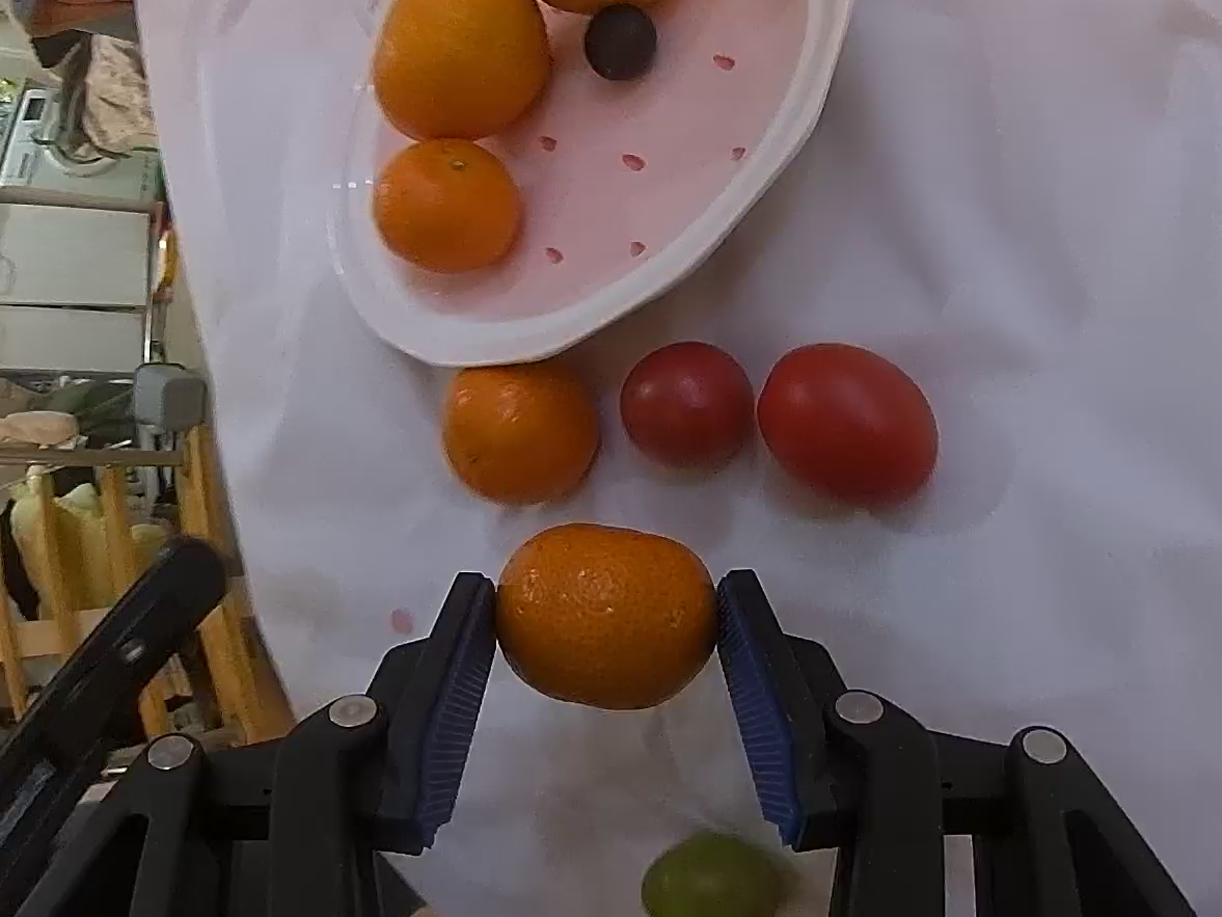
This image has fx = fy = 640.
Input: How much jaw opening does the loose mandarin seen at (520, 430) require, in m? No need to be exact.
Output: 0.04
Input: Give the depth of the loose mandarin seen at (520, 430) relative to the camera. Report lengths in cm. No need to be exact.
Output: 16
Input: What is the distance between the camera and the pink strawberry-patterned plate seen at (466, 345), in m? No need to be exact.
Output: 0.17
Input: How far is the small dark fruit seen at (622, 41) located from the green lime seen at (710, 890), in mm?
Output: 221
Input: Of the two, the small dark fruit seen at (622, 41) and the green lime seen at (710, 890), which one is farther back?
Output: small dark fruit
